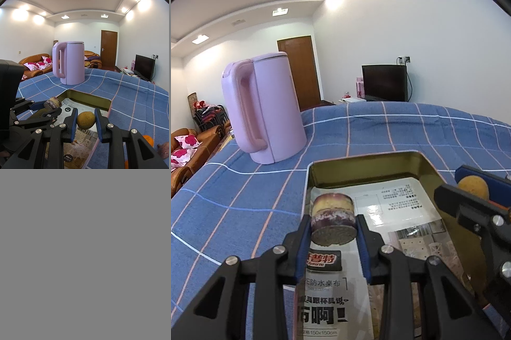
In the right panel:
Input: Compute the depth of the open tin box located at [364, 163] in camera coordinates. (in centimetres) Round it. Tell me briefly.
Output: I'd say 20 cm.
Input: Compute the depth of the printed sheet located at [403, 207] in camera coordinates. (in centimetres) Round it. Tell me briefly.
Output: I'd say 18 cm.
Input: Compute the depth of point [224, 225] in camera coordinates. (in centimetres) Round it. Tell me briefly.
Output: I'd say 17 cm.
